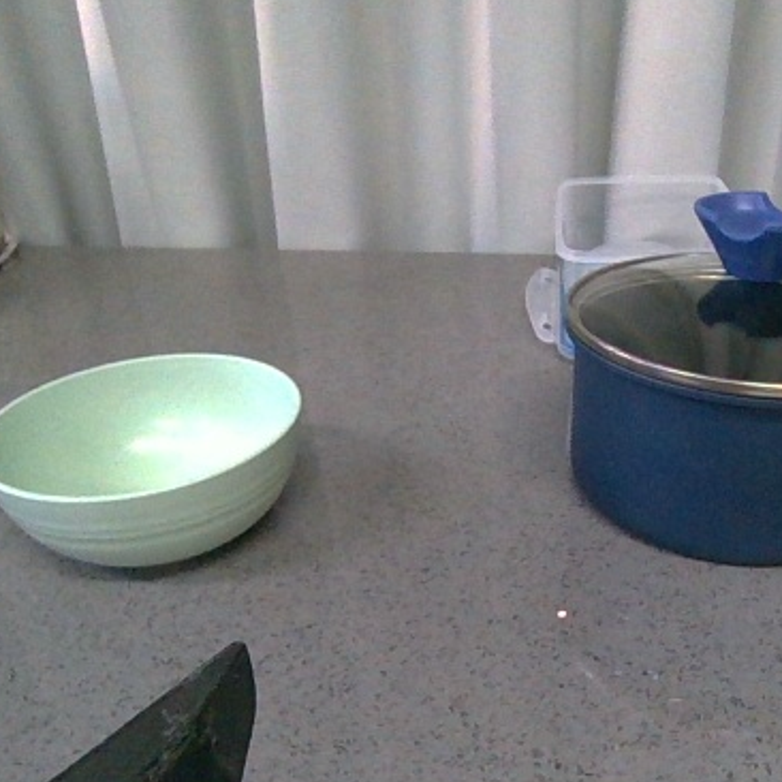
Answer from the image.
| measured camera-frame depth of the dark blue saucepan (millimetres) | 332 |
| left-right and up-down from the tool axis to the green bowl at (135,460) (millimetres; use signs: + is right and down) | (-200, 135) |
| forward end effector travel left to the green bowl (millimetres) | 293 |
